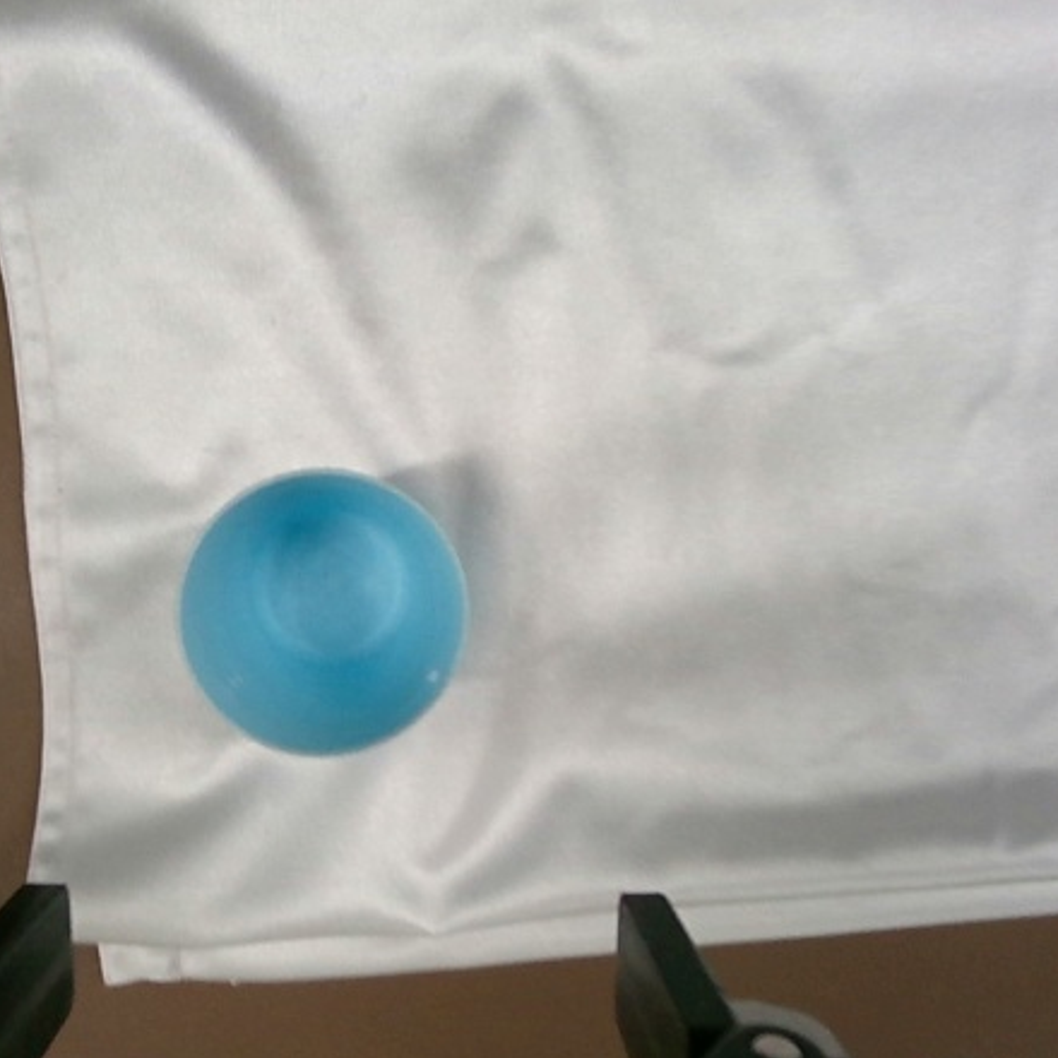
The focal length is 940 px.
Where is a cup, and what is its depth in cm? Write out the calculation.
Position in the image: (321, 611)
Edge pixels: (179, 613), (465, 613)
Size in pixels = 465 - 179 = 286 px
Real size ≈ 7.5 cm
Distance = focal length * real size / size in pixels = 940 * 7.5 / 286 = 24.7 cm
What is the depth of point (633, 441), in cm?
32.5
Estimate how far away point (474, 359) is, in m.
0.32
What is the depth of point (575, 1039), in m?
0.34
